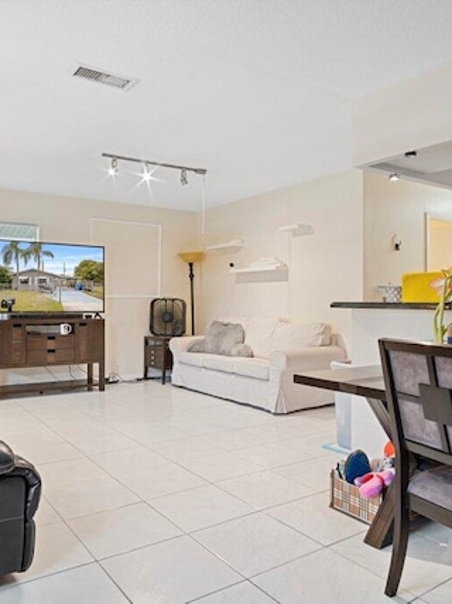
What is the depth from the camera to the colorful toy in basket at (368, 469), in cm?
250.4
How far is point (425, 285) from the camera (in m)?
3.059
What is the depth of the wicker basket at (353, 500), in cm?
247.3
